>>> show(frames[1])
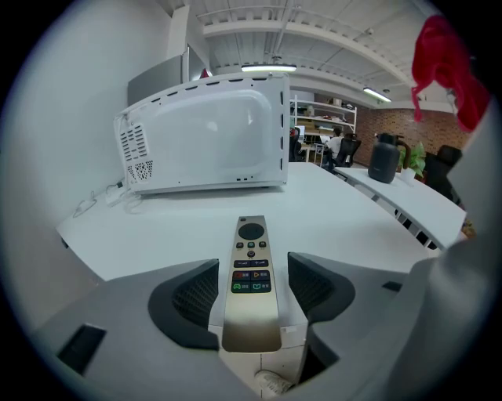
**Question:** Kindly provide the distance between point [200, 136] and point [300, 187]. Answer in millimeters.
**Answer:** ~272 mm

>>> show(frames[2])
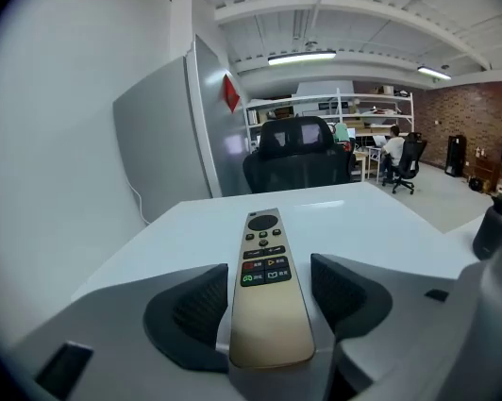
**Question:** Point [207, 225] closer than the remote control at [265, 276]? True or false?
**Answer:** false

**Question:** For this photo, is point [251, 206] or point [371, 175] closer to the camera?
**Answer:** point [251, 206]

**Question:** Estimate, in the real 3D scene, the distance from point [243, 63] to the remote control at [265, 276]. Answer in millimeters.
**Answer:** ~3496 mm

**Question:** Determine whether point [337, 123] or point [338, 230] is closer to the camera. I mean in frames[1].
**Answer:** point [338, 230]

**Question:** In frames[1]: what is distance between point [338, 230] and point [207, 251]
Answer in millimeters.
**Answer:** ~201 mm

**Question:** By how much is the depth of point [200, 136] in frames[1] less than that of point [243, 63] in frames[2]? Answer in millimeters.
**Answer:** 1951 mm

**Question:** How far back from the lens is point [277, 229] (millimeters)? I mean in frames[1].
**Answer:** ~178 mm

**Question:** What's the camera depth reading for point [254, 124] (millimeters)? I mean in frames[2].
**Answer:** ~2547 mm

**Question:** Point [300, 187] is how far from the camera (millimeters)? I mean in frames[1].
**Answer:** ~310 mm

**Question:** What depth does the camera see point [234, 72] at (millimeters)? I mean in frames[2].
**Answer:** ~2197 mm

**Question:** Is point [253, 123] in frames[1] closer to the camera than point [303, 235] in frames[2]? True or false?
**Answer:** false

